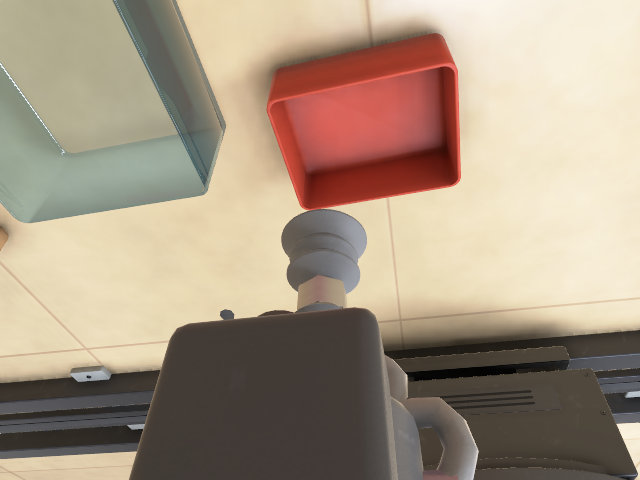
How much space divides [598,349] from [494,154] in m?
0.390

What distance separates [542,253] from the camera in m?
0.572

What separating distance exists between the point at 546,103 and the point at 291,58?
0.237 m

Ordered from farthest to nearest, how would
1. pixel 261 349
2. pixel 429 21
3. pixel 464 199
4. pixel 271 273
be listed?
pixel 271 273
pixel 464 199
pixel 429 21
pixel 261 349

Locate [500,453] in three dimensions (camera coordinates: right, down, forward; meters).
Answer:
(0.219, 0.259, 0.564)

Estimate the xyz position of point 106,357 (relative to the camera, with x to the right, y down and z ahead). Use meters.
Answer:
(-0.350, 0.193, 0.764)

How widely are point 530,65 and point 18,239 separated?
0.595 meters

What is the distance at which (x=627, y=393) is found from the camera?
80.1 cm

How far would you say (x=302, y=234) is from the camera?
0.128 metres

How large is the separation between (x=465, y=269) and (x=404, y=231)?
0.109m

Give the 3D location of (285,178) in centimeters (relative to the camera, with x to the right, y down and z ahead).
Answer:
(-3.7, -6.6, 49.6)

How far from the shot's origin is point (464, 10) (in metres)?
0.373

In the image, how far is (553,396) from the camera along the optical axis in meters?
0.598

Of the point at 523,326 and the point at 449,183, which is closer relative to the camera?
the point at 449,183

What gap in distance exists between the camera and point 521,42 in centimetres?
39.0

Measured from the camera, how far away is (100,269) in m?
0.606

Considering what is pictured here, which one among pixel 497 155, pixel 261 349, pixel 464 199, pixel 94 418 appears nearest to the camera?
pixel 261 349

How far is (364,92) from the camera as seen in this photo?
421mm

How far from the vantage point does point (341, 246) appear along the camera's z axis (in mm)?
124

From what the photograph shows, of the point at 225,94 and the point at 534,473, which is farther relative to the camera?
the point at 534,473

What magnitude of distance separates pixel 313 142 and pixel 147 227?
232mm

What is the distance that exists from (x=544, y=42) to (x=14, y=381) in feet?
3.112

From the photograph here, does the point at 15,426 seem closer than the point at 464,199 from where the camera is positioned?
No
